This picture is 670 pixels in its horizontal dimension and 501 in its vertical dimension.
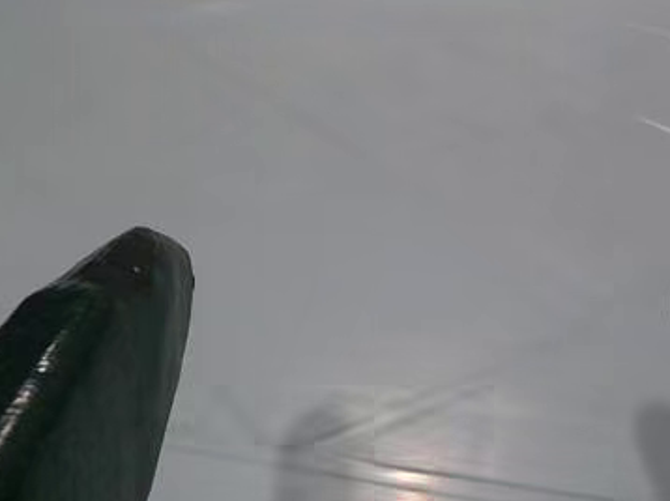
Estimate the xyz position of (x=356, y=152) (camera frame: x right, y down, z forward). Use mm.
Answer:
(8, -37, 289)

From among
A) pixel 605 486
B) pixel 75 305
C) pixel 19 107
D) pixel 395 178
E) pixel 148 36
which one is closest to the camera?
pixel 75 305

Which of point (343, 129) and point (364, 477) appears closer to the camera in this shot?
point (364, 477)

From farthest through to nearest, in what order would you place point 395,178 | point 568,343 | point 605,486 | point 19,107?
point 19,107 > point 395,178 > point 568,343 > point 605,486

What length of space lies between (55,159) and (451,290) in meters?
0.162

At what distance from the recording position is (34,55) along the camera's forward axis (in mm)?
385

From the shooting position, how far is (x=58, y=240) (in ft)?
0.789

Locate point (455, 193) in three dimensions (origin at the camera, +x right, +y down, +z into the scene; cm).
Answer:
(4.2, -2.0, 26.1)

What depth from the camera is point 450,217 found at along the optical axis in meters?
0.248

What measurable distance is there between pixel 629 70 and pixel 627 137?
0.082m

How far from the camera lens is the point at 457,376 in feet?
0.611

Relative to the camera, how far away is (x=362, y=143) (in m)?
0.297

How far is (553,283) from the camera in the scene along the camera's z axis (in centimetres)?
21.6

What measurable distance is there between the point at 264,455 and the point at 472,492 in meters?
0.045

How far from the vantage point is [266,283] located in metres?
0.219

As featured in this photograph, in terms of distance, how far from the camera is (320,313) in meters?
0.207

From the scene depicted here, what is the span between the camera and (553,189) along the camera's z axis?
263 mm

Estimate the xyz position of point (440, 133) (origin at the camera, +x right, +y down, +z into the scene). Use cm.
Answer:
(4.3, -4.7, 30.3)

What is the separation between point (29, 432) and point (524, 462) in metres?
0.125

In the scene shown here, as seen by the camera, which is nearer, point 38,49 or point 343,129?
point 343,129

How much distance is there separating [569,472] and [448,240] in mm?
92

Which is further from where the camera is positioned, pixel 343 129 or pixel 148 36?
pixel 148 36

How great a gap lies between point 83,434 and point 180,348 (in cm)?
3.3
